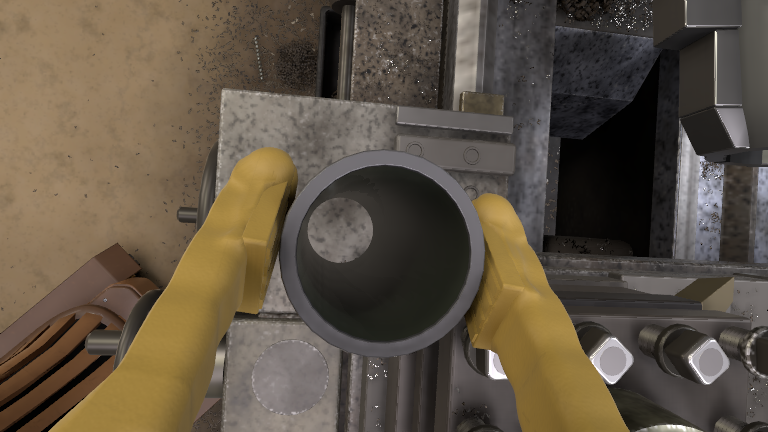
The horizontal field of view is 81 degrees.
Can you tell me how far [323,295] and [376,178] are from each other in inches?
1.57

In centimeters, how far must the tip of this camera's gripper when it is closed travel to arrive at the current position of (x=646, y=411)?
14.6

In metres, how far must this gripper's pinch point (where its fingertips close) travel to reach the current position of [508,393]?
0.121

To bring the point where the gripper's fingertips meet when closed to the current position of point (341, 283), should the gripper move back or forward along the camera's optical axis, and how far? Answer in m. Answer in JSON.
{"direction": "forward", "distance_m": 0.060}

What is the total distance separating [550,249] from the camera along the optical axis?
573mm

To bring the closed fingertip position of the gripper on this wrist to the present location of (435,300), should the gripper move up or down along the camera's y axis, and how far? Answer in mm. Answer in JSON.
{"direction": "down", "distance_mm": 23}

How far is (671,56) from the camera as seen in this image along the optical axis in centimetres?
48.8

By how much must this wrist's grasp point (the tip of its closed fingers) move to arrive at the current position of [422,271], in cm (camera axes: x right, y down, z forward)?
(1.5, 1.8, 1.4)

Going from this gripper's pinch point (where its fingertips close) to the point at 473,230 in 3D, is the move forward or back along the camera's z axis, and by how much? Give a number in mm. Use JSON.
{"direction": "back", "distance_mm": 26}

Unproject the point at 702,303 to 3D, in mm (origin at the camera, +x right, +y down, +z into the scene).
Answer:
(177, 49, 249)

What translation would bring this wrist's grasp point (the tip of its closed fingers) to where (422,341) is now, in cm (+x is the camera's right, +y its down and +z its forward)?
(1.2, 3.0, -2.8)

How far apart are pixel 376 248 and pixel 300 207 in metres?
0.157

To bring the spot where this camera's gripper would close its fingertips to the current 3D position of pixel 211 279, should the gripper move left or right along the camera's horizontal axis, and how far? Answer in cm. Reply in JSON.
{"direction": "left", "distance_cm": 3.0}

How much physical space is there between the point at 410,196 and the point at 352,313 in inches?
1.65

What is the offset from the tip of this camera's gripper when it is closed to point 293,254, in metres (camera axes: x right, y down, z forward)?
(-0.019, 0.009, -0.032)

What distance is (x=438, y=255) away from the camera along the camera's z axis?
0.138 m

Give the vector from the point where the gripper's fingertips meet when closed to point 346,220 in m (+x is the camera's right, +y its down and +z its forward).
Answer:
(-0.026, 0.003, 0.207)

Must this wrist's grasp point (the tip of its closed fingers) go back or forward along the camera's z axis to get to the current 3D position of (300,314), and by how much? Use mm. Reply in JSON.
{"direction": "back", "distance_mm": 32}

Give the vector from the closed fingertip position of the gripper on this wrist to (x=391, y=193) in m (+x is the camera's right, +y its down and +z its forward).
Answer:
(0.005, -0.009, 0.032)

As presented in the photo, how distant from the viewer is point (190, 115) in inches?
48.28
